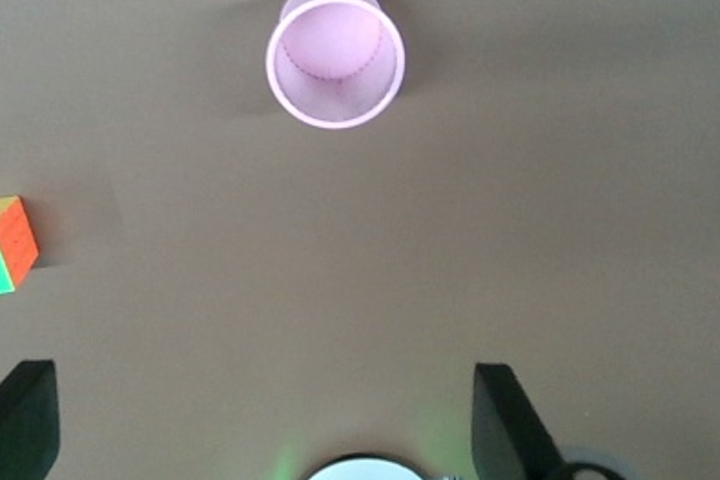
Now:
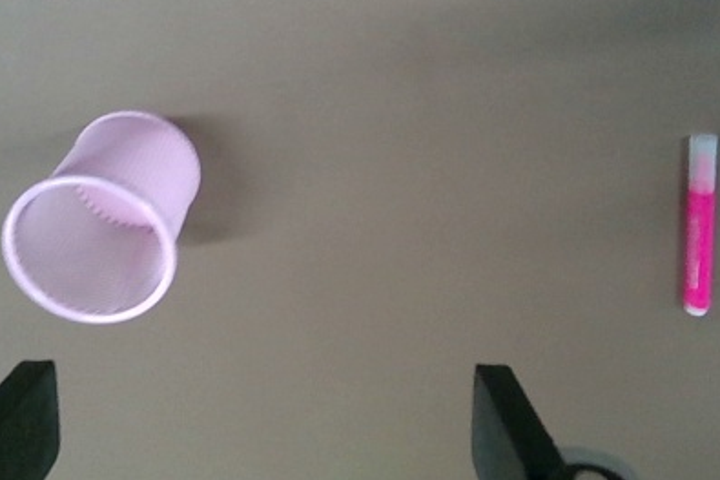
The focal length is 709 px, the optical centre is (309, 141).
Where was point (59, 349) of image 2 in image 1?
[236, 197]
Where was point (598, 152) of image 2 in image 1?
[703, 29]
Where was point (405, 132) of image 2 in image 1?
[553, 5]
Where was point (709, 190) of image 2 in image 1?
out of view
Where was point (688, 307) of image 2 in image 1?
out of view
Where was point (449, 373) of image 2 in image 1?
[564, 226]
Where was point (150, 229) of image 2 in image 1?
[339, 80]
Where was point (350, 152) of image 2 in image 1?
[507, 21]
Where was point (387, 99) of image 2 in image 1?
out of view
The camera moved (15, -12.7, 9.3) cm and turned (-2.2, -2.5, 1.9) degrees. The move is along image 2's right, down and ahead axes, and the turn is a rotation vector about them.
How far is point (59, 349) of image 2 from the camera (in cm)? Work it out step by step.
Same point in image 1: (236, 197)
Lens distortion: small
Without the rotation = (236, 197) rotated by (2.2, 2.5, -1.9) degrees = (269, 171)
Shift in x = 269 - 59 = 210 px
Pixels from centre = 269 - 309 = -40 px
Depth = (focal length × move right - pixels from centre × move ahead) / shift = (709 × 15 - (-40) × 9.3) / 210 = (10635 - (-372)) / 210 = 11007 / 210 = 52.4 cm
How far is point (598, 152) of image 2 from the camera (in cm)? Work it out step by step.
Same point in image 1: (703, 29)
Lens distortion: small
Without the rotation = (703, 29) rotated by (2.2, 2.5, -1.9) degrees = (743, -16)
Shift in y = -16 - 152 = -168 px
Pixels from centre = -16 - 141 = -157 px
Depth = (focal length × move down - pixels from centre × move ahead) / shift = (709 × (-12.7) - (-157) × 9.3) / (-168) = (-9004.3 - (-1460.1)) / (-168) = -7544.2 / (-168) = 44.9 cm
